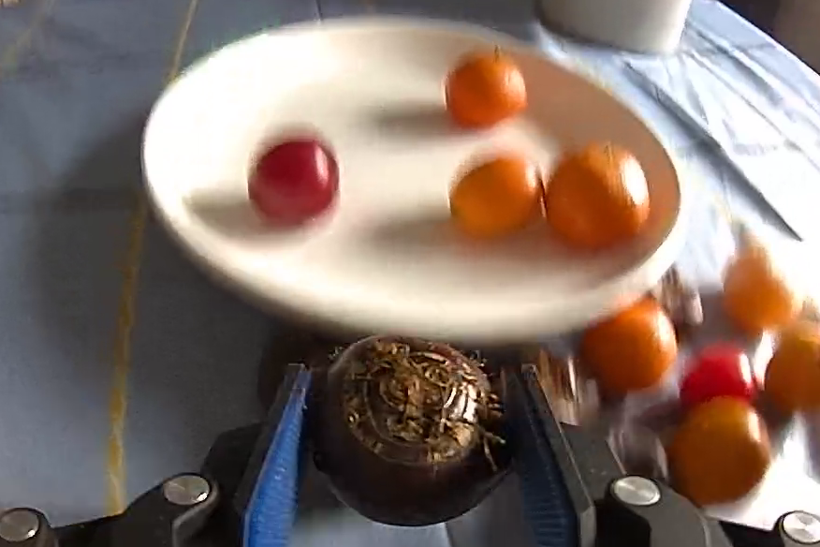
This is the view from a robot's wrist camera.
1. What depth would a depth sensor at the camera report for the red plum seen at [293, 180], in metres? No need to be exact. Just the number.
0.22
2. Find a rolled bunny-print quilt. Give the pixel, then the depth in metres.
Not found
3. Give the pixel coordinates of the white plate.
[229, 111]
